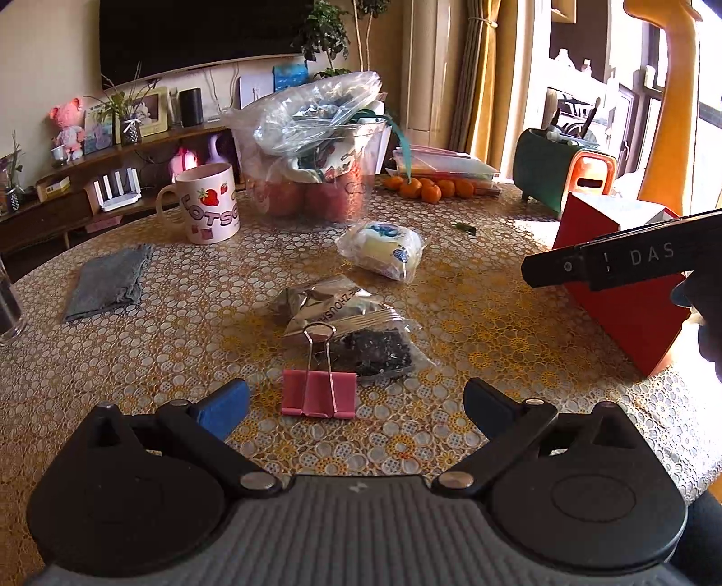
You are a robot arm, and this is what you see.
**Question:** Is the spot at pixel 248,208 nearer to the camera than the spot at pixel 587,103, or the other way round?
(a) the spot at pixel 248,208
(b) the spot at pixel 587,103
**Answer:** a

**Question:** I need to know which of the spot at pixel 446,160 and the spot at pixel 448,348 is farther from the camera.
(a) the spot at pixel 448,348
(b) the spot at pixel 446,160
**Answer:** b

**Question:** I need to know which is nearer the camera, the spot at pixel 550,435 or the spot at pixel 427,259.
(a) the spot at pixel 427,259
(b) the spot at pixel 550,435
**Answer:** b

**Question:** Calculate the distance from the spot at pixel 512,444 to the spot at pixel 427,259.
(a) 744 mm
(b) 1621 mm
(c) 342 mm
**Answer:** c

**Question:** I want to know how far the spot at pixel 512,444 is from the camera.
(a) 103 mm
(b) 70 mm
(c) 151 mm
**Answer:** b

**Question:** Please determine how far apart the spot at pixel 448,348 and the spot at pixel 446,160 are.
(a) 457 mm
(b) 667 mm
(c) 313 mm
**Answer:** a

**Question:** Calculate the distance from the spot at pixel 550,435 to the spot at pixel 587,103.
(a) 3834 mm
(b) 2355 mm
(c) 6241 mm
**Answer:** b

